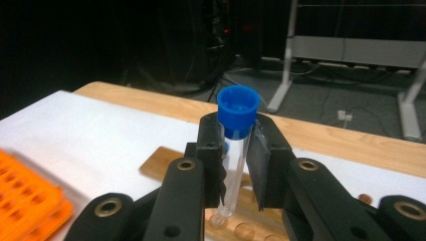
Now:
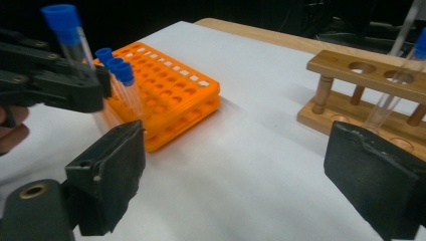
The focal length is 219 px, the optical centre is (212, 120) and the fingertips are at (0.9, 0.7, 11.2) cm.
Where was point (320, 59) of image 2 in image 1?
[151, 162]
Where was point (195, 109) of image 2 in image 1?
[34, 230]
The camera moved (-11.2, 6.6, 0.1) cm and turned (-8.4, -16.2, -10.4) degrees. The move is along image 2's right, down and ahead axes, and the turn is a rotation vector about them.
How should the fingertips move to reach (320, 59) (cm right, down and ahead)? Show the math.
Match in image 1: (151, 162)
Lens distortion: small
With the camera's turn undone = (151, 162) rotated by (8.4, 16.2, 10.4) degrees = (211, 123)
Disparity in x = 211 - 320 = -109 px
Pixels from centre = 211 - 212 = -1 px
Depth = (focal length × move right - pixels from centre × move ahead) / disparity = (219 × (-11.2) - (-1) × 0.1) / (-109) = (-2452.8 - (-0.1)) / (-109) = -2452.7 / (-109) = 22.5 cm
Right of the camera = (x - centre x) × depth / focal length = (320 - 212) × 22.5 / 219 = 11.1 cm
Down from the camera = (y - centre y) × depth / focal length = (59 - 120) × 22.5 / 219 = -6.3 cm
Offset = (right, down, depth) - fingertips = (11.1, -6.3, 22.5) - (0.9, 0.7, 11.2) = (10.2, -7.0, 11.3) cm
Would closing now pinch that exact spot? no
